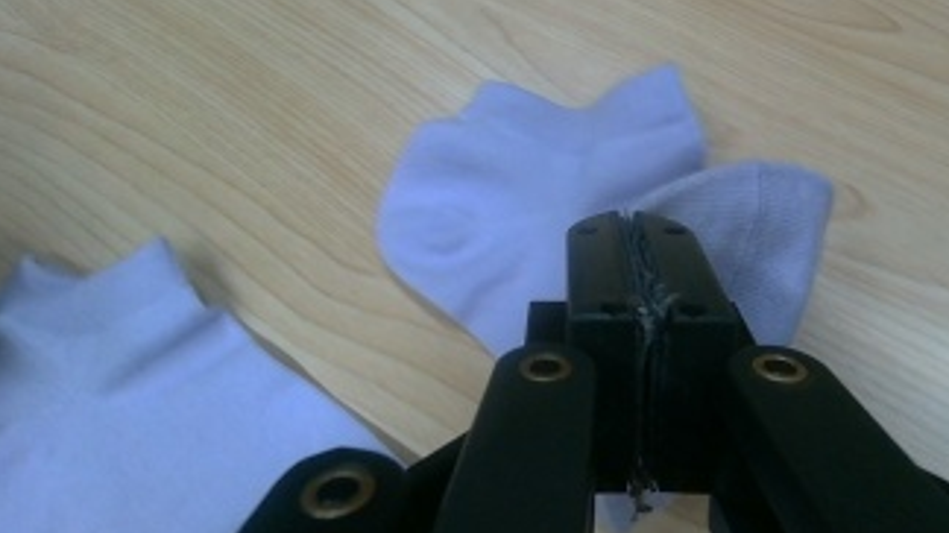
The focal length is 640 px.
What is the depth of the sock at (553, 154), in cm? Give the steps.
Actual span ≈ 9.1 cm
Opposite edges: (416, 289), (629, 80)
Apparent span = √((629 - 416)² + (289 - 80)²) = 298 px
Distance from the camera = focal length × actual span / apparent span = 640 × 9.1 / 298 = 19.5 cm
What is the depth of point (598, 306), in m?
0.08
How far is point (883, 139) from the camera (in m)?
0.19
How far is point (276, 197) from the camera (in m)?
0.20
